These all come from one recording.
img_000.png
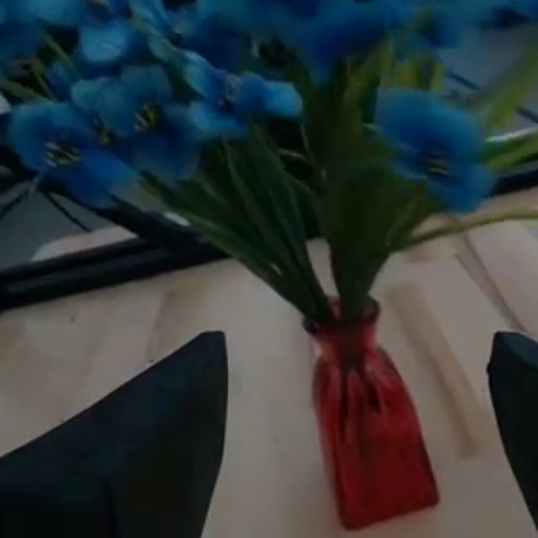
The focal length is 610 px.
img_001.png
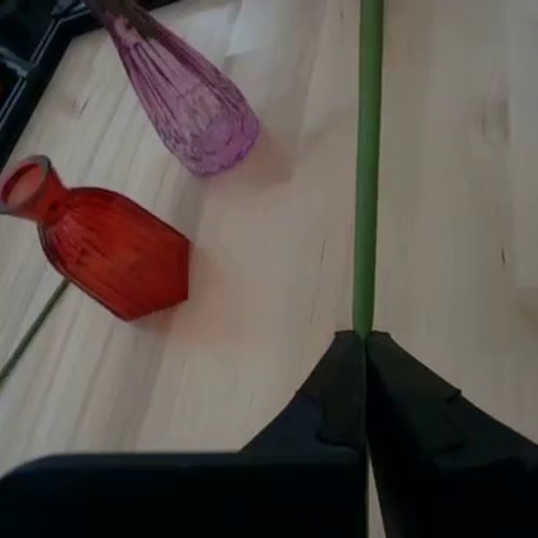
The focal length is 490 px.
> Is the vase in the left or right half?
Left.
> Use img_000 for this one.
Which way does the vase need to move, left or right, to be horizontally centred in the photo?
Left.
